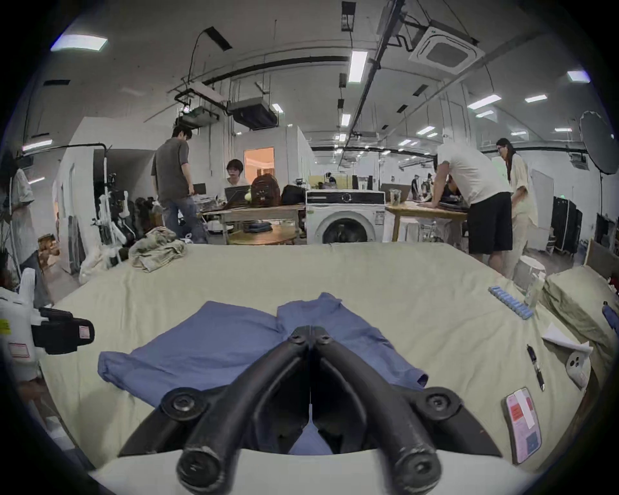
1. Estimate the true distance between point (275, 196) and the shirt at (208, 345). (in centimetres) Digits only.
125.1
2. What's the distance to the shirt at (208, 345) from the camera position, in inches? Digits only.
12.1
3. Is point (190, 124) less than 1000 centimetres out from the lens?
yep
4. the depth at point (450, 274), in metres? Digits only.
0.565
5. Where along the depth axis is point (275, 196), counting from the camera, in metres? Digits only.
1.400
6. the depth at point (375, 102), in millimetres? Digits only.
5936
